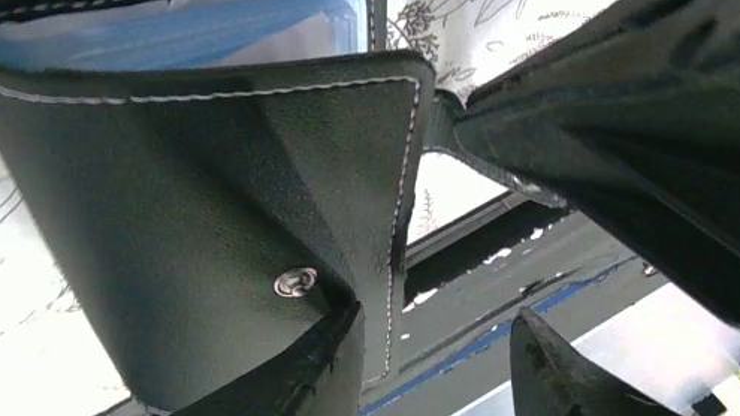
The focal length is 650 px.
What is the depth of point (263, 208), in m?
0.12
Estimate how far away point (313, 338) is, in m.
0.11
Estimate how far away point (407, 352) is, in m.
0.26
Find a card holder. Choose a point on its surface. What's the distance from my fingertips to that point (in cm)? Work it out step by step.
Where the fingertips would meet: at (433, 314), depth: about 14.9 cm
Card holder: at (213, 177), depth: about 10.8 cm
Forward = object depth - fingertip depth = 10.8 - 14.9 = -4.1 cm
Right of the fingertips: about -3.7 cm
Down from the fingertips: about -2.8 cm
Straight-line distance = sqrt(forward^2 + right^2 + down^2) = sqrt((-4.1)^2 + (-3.7)^2 + (-2.8)^2) = 6.2 cm
